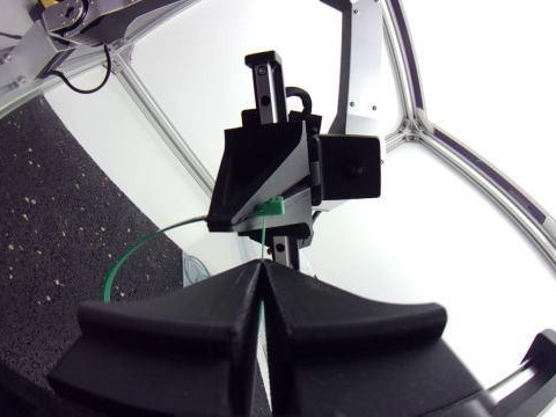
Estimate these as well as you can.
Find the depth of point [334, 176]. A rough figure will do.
I'd say 21 cm.

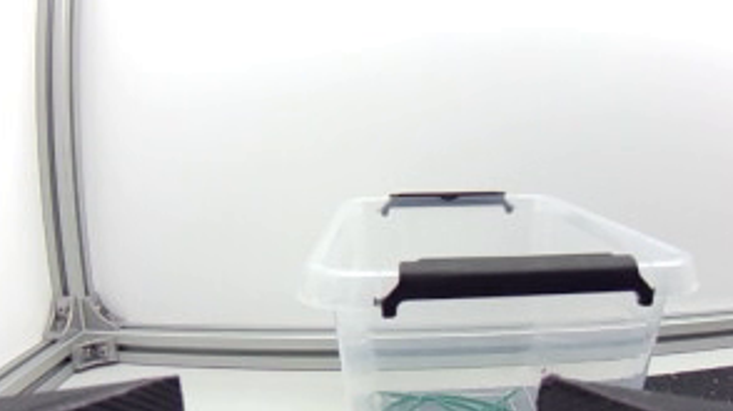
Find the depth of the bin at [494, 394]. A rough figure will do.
I'd say 25 cm.

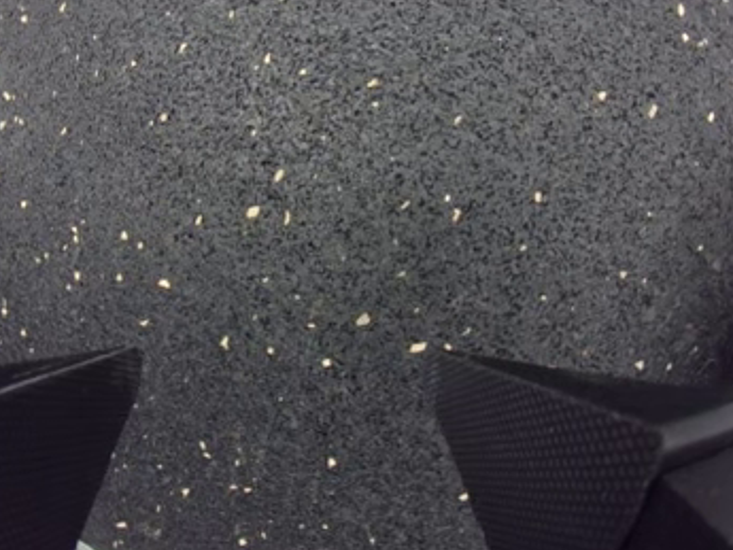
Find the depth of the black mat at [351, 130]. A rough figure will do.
I'd say 19 cm.

